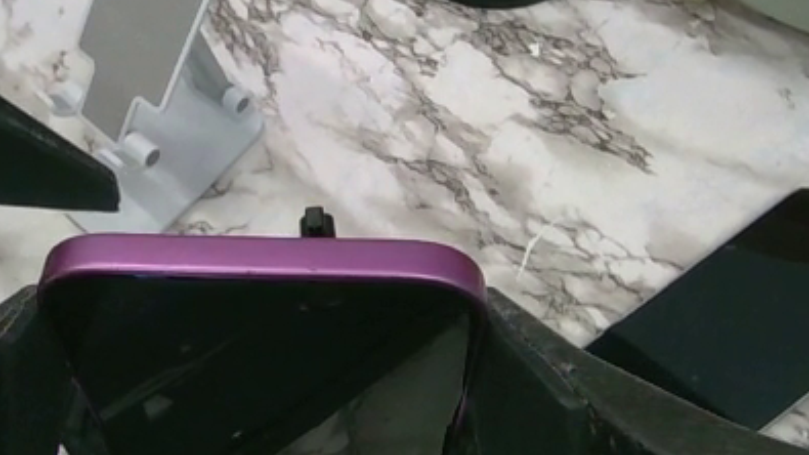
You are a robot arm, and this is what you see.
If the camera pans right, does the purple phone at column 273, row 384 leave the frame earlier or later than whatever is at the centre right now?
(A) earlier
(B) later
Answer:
(A) earlier
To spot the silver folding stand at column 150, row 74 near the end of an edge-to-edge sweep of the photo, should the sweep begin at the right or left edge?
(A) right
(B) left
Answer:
(A) right
